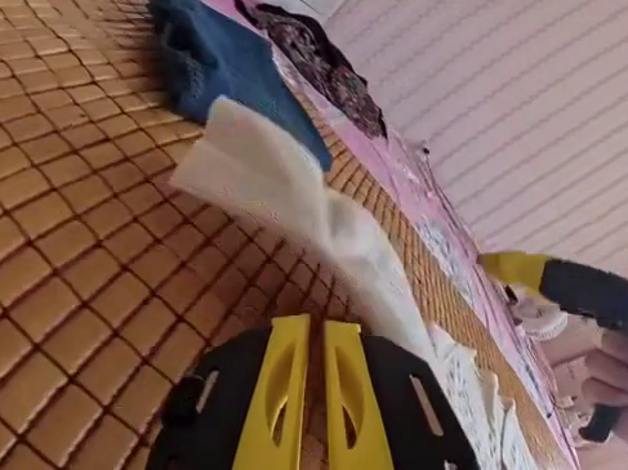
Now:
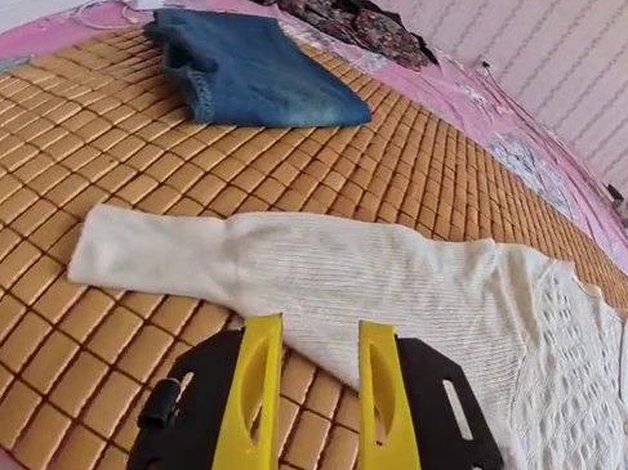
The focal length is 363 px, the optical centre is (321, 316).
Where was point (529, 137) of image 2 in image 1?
[448, 226]
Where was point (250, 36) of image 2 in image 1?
[243, 49]
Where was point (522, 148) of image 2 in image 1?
[441, 235]
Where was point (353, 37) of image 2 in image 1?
[325, 88]
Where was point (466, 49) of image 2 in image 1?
[413, 132]
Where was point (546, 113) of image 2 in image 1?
[466, 209]
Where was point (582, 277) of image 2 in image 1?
[477, 363]
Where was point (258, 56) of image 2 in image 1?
[245, 70]
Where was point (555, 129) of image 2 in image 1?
[470, 225]
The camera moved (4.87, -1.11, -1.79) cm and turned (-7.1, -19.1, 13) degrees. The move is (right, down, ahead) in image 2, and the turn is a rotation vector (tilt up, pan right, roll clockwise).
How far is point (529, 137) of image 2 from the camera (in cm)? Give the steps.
In image 1: (448, 226)
Lens distortion: too large to triangulate
Depth ≈ 111.0 cm
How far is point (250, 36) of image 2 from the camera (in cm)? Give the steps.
In image 1: (243, 49)
Lens distortion: too large to triangulate
Depth ≈ 47.9 cm
